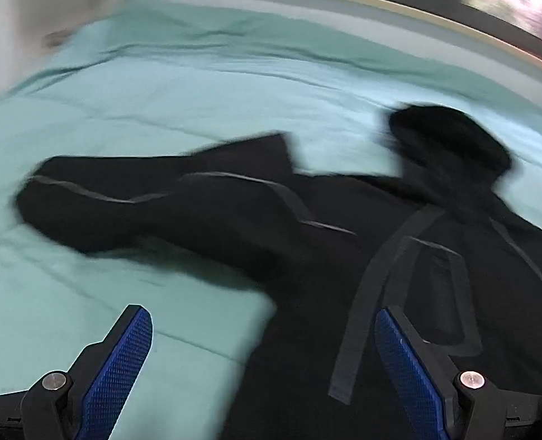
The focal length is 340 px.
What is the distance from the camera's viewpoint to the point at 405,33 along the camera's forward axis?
33.21 inches

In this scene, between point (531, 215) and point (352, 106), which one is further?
point (352, 106)

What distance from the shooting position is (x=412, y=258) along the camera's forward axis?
36.4 centimetres

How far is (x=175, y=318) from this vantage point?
0.285 meters

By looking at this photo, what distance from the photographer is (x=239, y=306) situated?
29.7 cm

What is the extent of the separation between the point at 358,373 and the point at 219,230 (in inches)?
6.31

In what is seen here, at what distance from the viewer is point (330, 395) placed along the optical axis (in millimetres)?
225

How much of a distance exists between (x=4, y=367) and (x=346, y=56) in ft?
3.169

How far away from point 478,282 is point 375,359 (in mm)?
190

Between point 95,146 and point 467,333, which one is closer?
point 467,333

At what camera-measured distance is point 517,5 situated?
760 mm

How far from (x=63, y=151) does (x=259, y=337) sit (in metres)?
0.394

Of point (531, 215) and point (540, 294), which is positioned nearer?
point (540, 294)

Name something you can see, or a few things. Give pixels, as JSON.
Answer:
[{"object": "shelf-side sleeve", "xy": [139, 197]}]

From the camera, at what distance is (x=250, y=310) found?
11.59 inches

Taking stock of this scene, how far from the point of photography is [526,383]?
0.245 m

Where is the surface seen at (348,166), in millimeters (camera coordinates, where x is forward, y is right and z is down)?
(517, 119, -81)

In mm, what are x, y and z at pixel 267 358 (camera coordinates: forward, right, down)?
(241, -2, 102)
